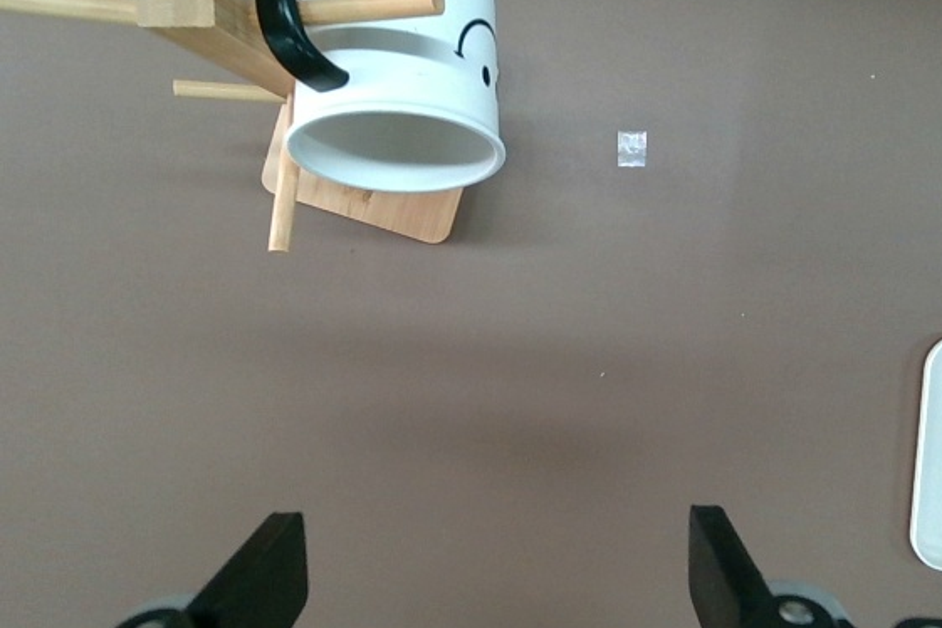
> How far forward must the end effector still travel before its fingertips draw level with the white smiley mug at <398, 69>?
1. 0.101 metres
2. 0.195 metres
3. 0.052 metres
1
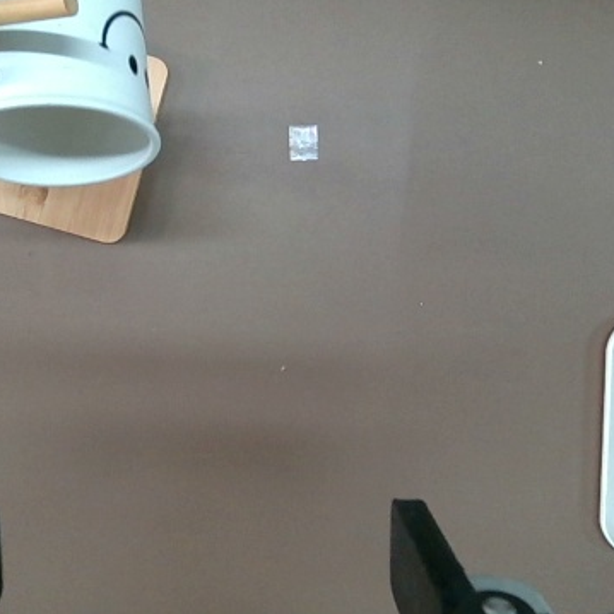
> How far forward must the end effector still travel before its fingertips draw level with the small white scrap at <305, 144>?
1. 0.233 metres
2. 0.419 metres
2
